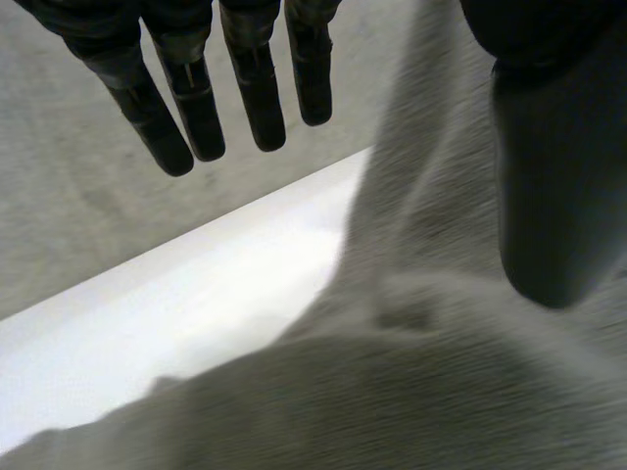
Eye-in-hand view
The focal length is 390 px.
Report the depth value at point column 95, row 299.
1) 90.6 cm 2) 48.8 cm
2) 48.8 cm
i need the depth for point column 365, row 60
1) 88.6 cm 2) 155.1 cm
1) 88.6 cm
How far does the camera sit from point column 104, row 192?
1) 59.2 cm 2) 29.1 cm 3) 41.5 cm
1) 59.2 cm
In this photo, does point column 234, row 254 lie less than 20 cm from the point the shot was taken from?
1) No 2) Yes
1) No
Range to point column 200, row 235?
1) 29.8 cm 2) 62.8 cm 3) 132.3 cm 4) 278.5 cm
2) 62.8 cm
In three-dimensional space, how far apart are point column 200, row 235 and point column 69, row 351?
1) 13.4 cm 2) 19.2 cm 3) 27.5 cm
3) 27.5 cm
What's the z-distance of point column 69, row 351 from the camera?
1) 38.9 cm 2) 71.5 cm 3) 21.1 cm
1) 38.9 cm
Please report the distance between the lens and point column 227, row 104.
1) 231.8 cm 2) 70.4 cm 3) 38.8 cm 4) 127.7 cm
2) 70.4 cm
